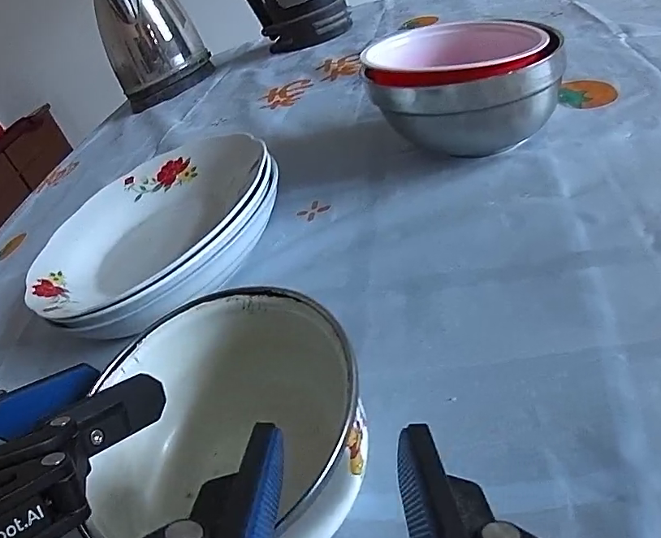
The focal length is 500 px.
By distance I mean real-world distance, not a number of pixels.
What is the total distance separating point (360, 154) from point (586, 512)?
0.896ft

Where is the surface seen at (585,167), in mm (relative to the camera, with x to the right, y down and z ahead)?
(140, -58, 248)

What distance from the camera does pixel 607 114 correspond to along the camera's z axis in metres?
0.283

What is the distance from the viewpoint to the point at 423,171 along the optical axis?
0.296 m

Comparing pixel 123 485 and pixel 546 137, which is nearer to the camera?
pixel 123 485

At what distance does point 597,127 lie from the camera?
0.274 metres

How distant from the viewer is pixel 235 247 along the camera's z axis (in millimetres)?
249

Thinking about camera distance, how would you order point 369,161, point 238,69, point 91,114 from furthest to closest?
point 91,114, point 238,69, point 369,161

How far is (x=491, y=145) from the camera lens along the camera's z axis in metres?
0.266

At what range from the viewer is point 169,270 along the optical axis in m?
0.224

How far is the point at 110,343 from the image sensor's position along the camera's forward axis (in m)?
0.269

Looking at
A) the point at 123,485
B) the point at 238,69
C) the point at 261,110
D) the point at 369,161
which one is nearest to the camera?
the point at 123,485

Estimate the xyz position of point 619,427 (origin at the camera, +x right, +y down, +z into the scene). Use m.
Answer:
(0.096, 0.051, 0.139)

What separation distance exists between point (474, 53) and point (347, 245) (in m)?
0.165

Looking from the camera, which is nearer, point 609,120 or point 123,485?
point 123,485

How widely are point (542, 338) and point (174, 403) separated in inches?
5.51

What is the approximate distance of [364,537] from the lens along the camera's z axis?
143 millimetres

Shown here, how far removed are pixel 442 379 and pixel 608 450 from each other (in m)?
0.068

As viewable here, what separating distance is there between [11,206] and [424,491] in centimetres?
252.7

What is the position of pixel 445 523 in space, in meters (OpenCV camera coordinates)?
(0.020, 0.044, 0.076)

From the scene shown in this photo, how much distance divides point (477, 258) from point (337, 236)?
0.083 meters

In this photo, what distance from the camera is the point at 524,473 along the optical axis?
14.1cm

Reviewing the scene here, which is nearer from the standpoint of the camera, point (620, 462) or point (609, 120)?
point (620, 462)
